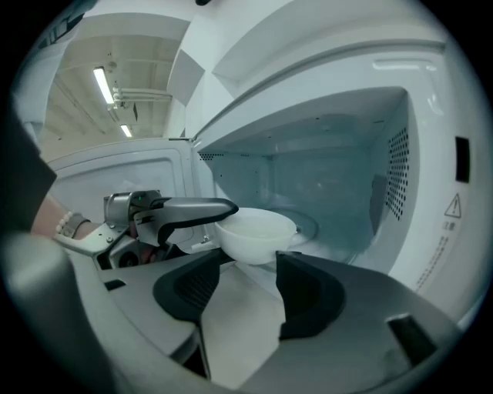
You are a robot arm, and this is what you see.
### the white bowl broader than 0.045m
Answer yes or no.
Yes

